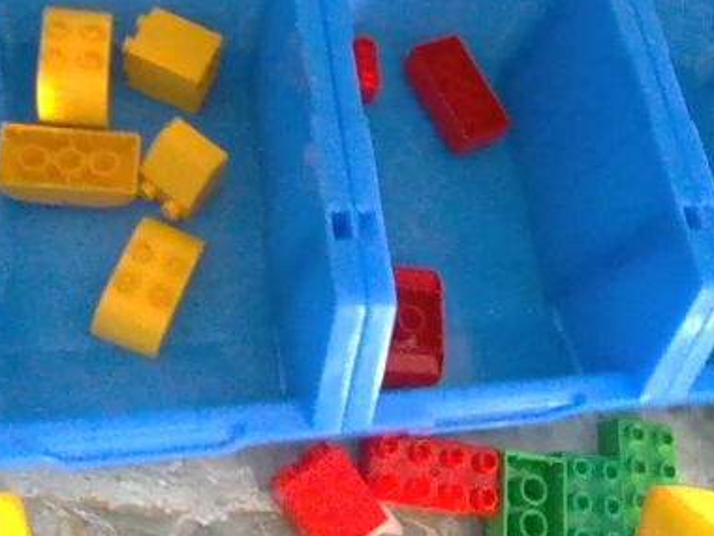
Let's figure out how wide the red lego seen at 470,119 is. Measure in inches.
1.4 in
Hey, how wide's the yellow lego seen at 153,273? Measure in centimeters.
3.1 cm
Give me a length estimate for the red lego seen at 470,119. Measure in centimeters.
6.7 cm
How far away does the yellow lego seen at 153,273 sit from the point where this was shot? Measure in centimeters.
33.7 cm
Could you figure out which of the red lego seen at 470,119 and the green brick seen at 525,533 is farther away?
The red lego
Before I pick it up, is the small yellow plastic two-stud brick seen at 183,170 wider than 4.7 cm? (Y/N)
N
